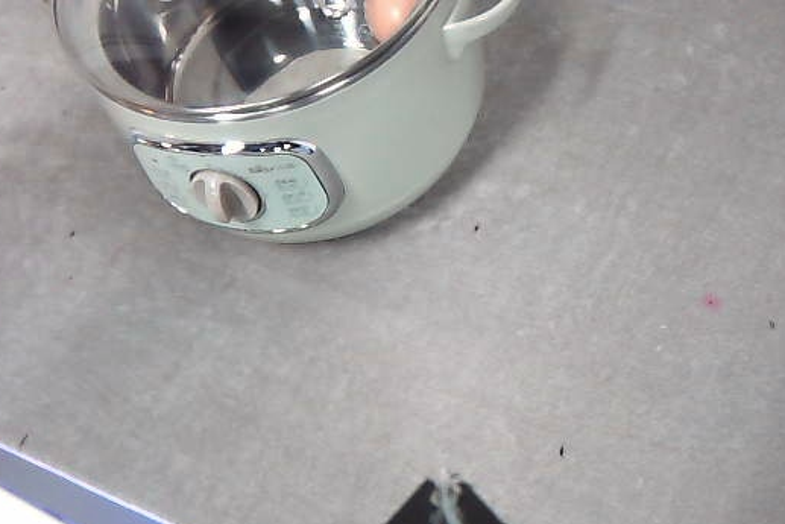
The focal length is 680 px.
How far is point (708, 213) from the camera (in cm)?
44.5
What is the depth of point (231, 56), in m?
0.484
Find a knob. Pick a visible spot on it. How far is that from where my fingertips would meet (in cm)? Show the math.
Where the fingertips would meet: at (450, 494), depth: about 13.4 cm
Knob: at (231, 201), depth: about 39.1 cm
Ahead = object depth - fingertip depth = 39.1 - 13.4 = 25.7 cm
Right of the fingertips: about -12.5 cm
Down from the fingertips: about -11.8 cm
Straight-line distance = sqrt(ahead^2 + right^2 + down^2) = sqrt(25.7^2 + (-12.5)^2 + (-11.8)^2) = 30.9 cm
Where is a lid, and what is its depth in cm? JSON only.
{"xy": [190, 59], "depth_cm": 46.4}
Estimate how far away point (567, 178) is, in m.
0.470
